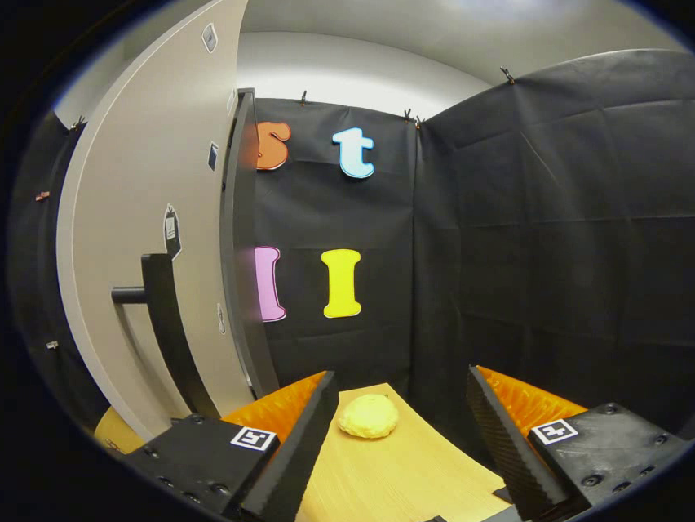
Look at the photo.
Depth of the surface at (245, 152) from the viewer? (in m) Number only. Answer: 0.486
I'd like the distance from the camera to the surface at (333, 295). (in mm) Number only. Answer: 1117
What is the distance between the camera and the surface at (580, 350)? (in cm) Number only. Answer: 44.4
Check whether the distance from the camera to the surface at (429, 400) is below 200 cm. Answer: Yes.
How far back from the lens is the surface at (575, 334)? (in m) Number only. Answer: 0.466
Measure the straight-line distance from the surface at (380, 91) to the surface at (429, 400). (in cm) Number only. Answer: 194.1
